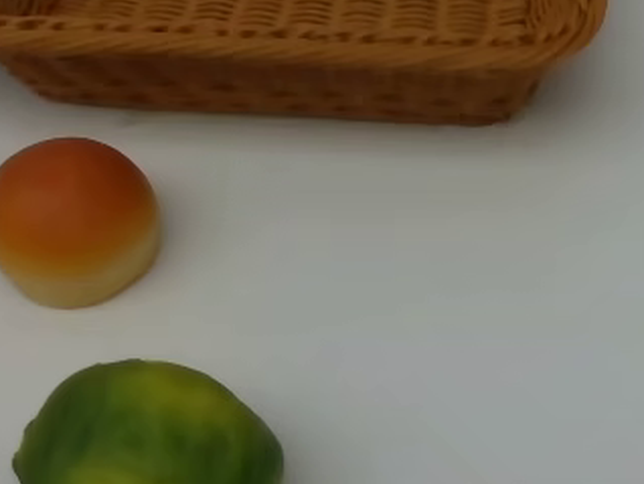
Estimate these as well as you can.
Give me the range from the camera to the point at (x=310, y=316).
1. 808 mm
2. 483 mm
2

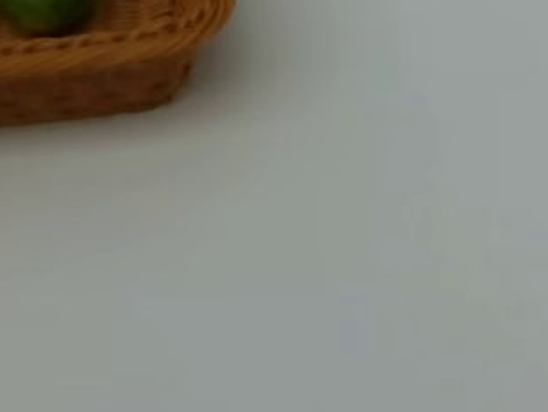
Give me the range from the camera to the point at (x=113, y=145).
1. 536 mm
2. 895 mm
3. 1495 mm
1

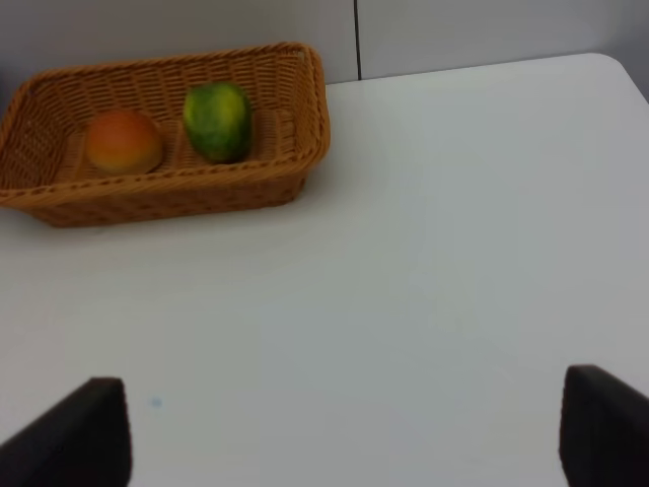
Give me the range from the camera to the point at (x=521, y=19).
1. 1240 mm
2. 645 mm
2

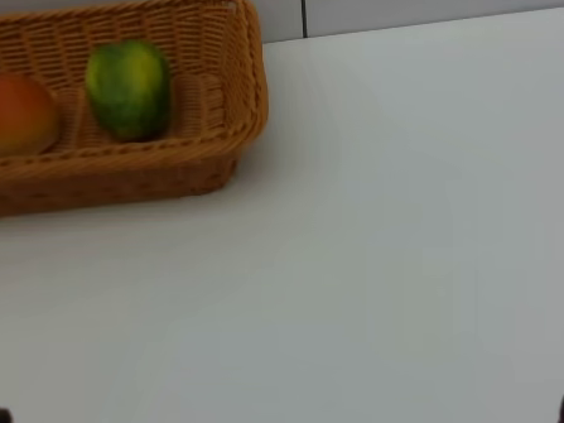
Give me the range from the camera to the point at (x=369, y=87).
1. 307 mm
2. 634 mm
2

